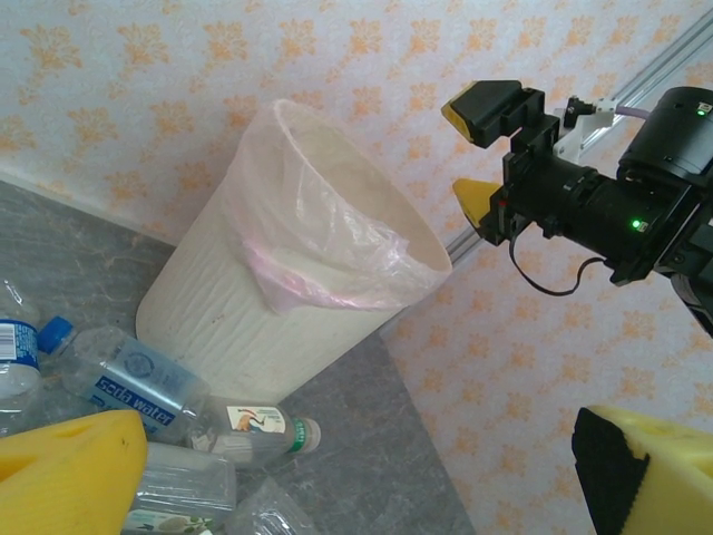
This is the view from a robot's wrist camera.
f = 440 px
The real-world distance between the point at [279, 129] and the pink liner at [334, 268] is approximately 13cm.
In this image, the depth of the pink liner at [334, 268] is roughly 37cm.
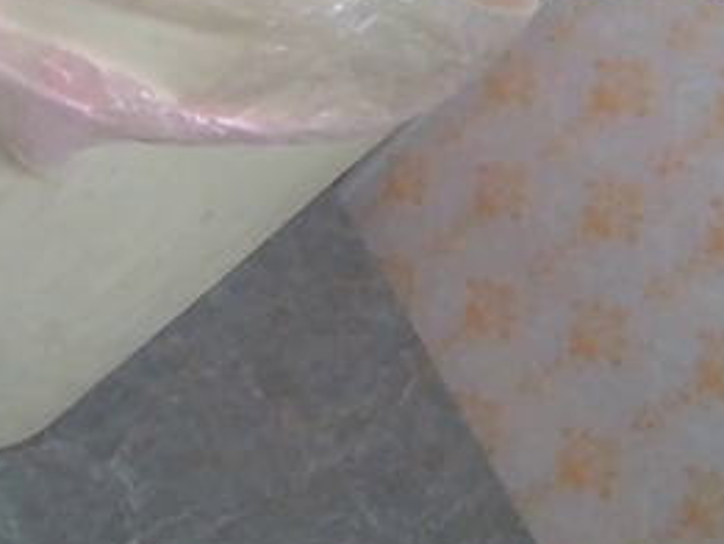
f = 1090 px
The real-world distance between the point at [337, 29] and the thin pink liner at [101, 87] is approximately 7cm.
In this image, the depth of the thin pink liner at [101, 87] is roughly 32cm.
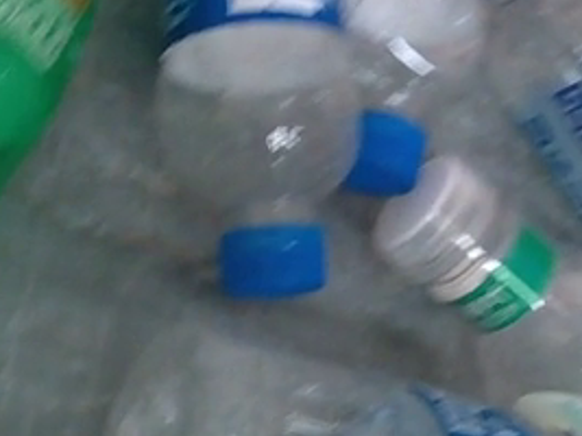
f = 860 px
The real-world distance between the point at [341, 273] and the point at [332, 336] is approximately 2cm.
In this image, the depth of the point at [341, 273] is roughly 29cm.
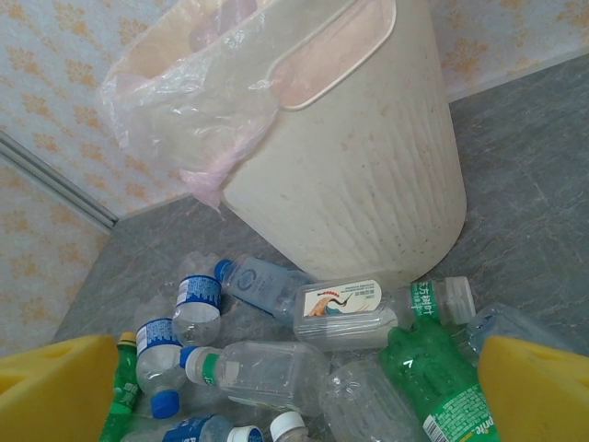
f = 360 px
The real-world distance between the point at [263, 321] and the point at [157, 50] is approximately 33cm.
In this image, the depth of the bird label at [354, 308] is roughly 32cm.
